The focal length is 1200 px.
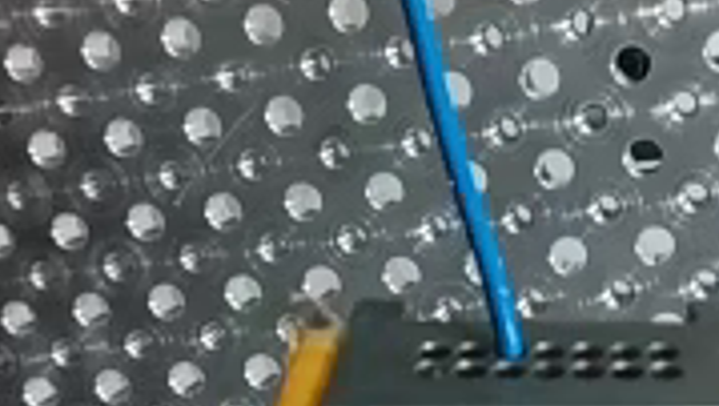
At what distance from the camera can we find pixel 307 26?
0.278 m

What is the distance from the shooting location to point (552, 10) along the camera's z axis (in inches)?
10.26

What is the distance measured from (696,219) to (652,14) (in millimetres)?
46

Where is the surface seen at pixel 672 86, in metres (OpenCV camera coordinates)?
(0.067, -0.026, 0.256)

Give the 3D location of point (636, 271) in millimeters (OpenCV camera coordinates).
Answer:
(63, 15, 267)

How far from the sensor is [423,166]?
0.910 ft

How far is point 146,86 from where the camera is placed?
29.4 cm

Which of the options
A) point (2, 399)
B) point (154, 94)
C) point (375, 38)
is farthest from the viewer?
point (2, 399)

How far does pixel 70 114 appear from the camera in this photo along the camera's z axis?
30.1 centimetres

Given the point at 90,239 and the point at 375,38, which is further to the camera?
the point at 90,239

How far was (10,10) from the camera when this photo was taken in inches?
11.77

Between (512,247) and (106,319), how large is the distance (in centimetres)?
10.5

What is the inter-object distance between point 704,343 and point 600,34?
0.153m

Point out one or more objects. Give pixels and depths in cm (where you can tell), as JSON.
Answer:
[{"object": "black connector", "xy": [528, 379], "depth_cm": 11.3}, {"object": "blue cable", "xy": [427, 70]}]

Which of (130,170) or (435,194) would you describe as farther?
(130,170)

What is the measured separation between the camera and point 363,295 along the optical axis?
0.950 feet

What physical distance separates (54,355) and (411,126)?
113 mm

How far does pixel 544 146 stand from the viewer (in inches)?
10.54
